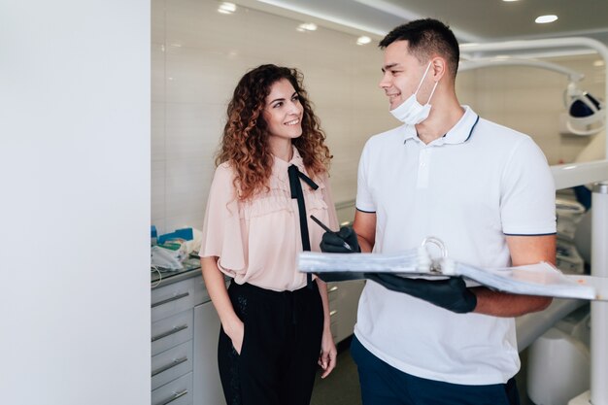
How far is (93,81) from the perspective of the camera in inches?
58.9

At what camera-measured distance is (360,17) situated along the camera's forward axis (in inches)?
171

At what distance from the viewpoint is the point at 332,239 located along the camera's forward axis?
1.41 metres

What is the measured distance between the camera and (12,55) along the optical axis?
4.36 ft

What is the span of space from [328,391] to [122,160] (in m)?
2.22

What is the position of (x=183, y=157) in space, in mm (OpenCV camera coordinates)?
(-661, -244, 2943)

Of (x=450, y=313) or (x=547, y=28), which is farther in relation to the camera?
(x=547, y=28)

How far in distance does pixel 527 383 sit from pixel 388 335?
6.80ft

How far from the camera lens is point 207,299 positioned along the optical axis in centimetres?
261

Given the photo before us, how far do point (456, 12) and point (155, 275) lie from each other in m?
3.41

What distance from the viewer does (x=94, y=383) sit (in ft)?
5.33

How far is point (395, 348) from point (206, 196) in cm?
187

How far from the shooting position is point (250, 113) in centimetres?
207

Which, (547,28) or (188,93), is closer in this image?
(188,93)

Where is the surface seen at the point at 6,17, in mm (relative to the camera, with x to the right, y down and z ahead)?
(-723, -448, 1307)

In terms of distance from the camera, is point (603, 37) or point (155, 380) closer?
point (155, 380)

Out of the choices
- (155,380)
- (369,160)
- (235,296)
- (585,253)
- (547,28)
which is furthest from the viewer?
(547,28)

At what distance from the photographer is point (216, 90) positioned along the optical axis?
3.10 metres

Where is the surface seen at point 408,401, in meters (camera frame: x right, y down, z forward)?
(0.28, 0.54, 1.47)

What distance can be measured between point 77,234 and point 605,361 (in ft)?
6.40

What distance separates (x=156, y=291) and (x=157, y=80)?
111 cm

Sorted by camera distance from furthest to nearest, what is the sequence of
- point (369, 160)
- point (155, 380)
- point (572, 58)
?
point (572, 58), point (155, 380), point (369, 160)

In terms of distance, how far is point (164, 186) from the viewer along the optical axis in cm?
287
